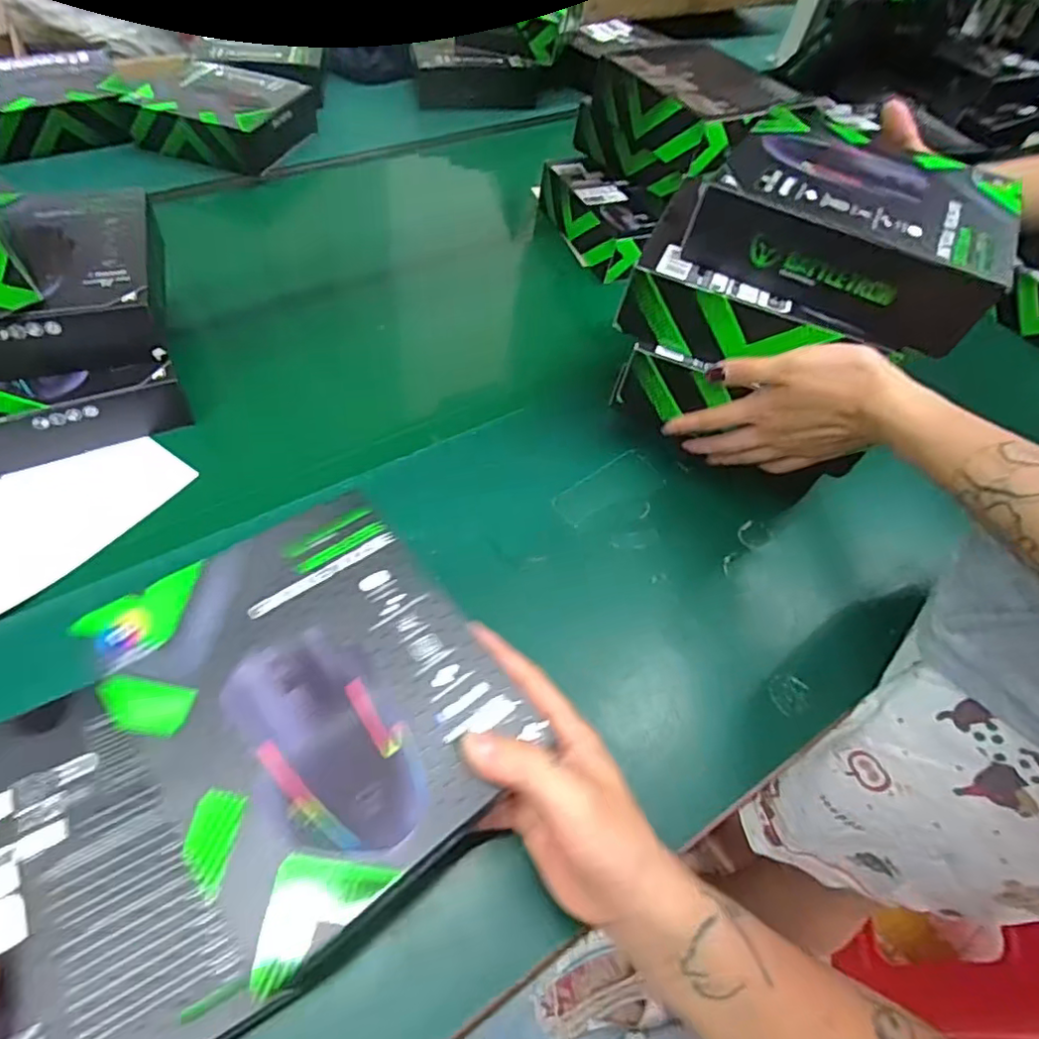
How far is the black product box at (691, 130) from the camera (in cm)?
68.5
